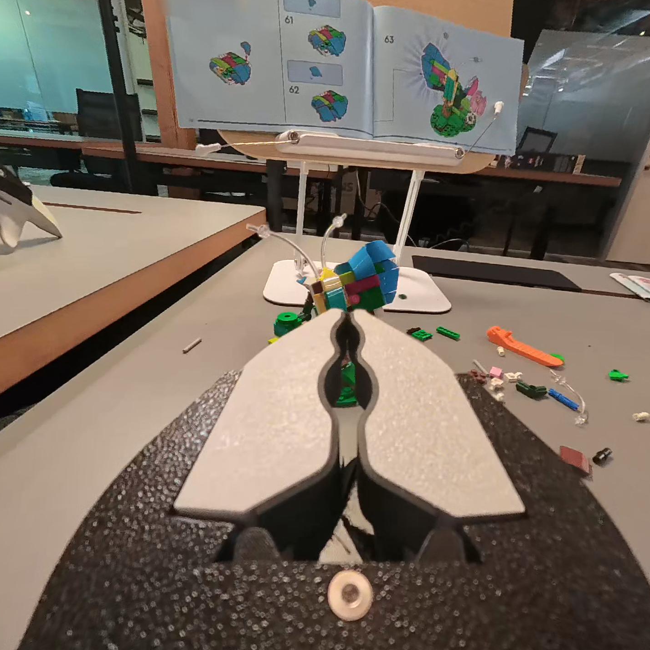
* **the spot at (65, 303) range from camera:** 27 centimeters
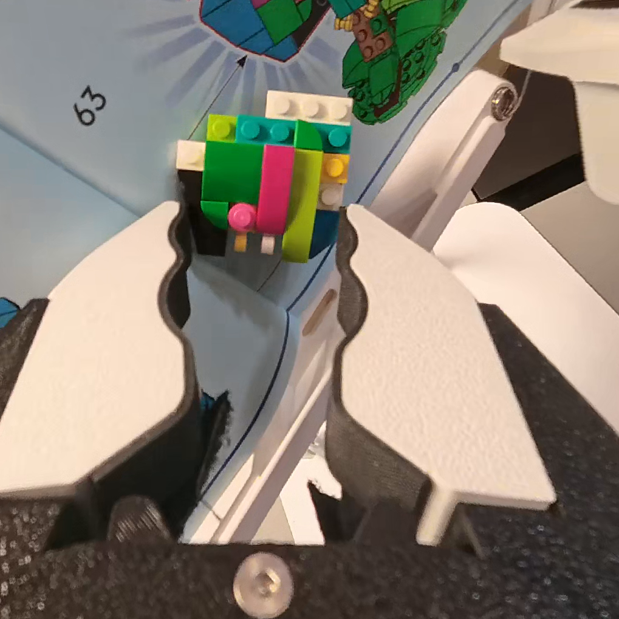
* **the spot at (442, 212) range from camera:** 17 centimeters
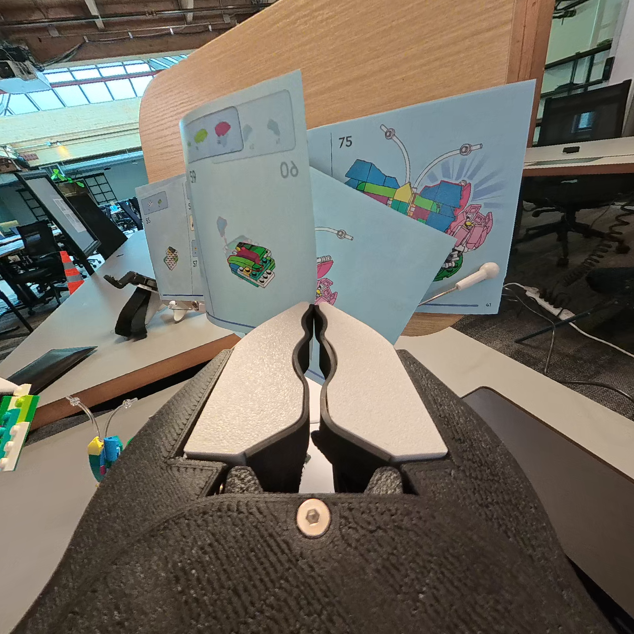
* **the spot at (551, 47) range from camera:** 358 centimeters
